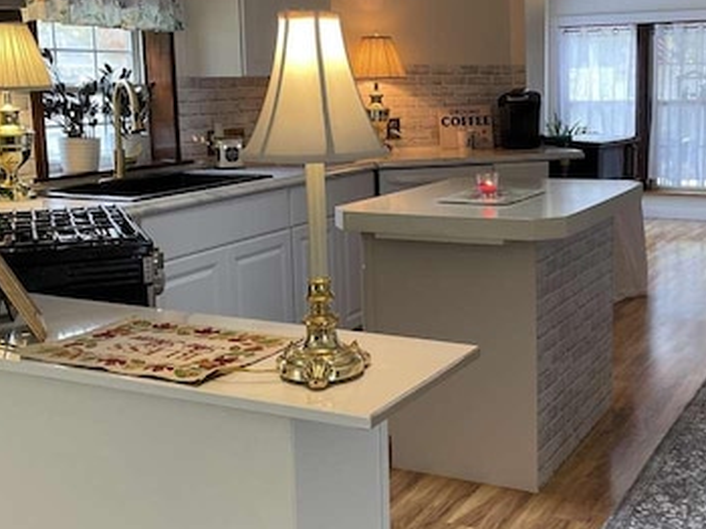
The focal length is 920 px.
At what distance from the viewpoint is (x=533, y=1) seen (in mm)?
5577

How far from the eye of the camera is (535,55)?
18.7 feet

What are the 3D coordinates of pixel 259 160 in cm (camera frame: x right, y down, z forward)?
(-14, -16, 144)

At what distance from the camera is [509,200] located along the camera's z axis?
311 centimetres

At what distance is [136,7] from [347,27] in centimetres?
181

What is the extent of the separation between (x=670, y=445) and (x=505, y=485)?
678mm

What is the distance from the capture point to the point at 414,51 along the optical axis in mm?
5699

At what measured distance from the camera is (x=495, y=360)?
9.66 feet

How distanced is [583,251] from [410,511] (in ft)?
3.61

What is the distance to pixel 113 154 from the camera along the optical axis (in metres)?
4.28

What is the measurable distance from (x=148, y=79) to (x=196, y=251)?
1.29 meters

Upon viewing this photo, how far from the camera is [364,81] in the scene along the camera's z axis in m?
5.65

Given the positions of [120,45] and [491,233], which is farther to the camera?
[120,45]

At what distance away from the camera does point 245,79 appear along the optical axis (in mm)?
4932

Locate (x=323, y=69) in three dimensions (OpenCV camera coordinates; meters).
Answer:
(-0.04, -0.31, 1.45)

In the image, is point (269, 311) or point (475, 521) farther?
point (269, 311)

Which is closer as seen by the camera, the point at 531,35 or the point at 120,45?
the point at 120,45

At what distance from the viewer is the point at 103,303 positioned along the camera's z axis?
2077 millimetres

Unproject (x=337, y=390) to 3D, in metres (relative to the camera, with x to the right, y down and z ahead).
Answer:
(-0.02, 0.19, 1.43)

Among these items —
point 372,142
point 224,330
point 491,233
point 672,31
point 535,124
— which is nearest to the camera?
point 372,142

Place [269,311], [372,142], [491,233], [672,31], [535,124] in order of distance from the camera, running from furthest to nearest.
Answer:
[672,31], [535,124], [269,311], [491,233], [372,142]

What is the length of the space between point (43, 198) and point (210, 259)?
665 millimetres

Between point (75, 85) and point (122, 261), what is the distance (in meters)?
2.07
